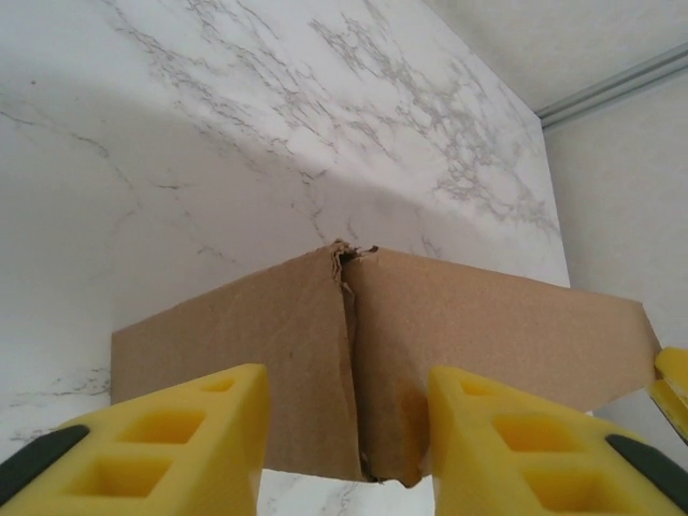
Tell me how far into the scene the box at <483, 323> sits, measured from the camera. approx. 13 cm
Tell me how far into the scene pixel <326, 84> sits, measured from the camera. approx. 36 cm
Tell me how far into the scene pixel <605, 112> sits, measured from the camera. approx. 75 cm
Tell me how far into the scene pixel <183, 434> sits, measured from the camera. approx. 7 cm
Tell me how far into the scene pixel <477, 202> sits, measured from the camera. approx. 51 cm
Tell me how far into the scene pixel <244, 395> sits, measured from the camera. approx. 8 cm
